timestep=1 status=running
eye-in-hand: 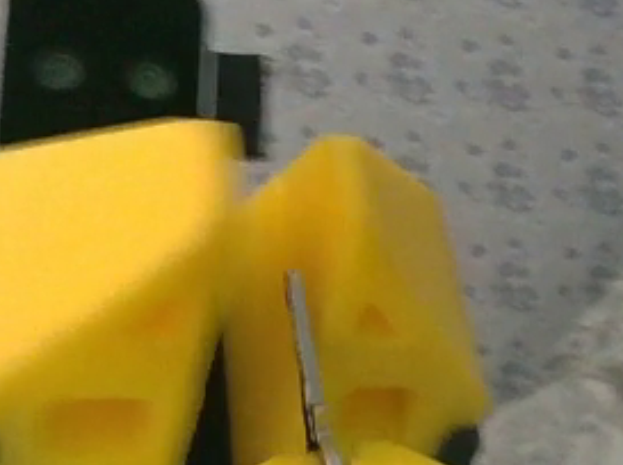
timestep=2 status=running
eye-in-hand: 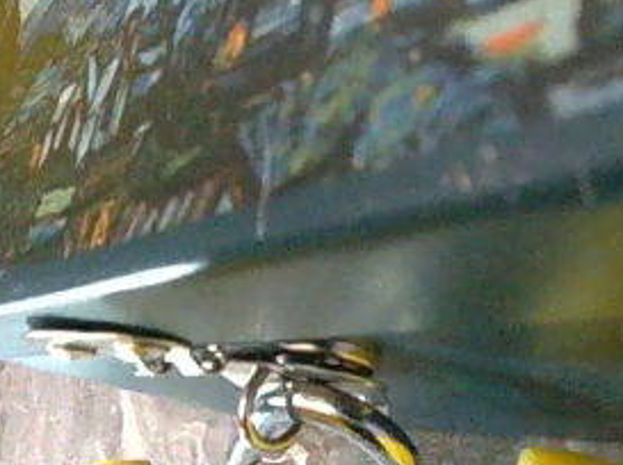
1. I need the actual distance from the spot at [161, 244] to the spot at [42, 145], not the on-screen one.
About 35 mm
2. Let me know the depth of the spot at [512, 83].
About 35 mm
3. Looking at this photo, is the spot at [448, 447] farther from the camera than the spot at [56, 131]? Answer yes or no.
Yes
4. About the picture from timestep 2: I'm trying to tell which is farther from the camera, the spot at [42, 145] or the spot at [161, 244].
The spot at [42, 145]
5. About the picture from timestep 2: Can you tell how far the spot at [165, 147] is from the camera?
About 61 mm
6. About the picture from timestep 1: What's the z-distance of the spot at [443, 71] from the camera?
About 739 mm
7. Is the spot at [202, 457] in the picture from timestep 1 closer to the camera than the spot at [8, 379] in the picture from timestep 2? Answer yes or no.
Yes
